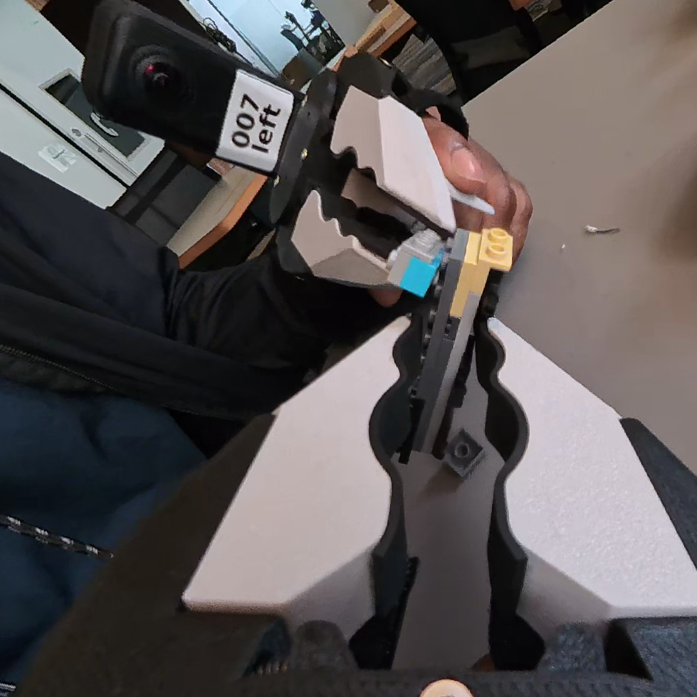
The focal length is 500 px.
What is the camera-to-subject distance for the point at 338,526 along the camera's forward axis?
0.245ft

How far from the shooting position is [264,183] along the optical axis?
1.670m

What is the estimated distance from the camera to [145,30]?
0.720ft

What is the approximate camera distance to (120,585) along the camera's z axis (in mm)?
72

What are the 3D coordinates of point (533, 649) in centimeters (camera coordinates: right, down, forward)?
(5.5, 9.0, 13.9)

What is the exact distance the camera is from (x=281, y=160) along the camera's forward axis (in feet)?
0.880

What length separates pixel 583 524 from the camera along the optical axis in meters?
0.069

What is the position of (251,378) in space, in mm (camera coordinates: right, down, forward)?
(-68, 23, 403)

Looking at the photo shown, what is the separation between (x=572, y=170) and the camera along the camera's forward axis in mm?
288

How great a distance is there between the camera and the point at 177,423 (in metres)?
0.412

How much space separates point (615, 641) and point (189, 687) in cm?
5.0

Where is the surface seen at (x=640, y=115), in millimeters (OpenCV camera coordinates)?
(169, -135, 268)

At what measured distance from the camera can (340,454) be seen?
0.087 m
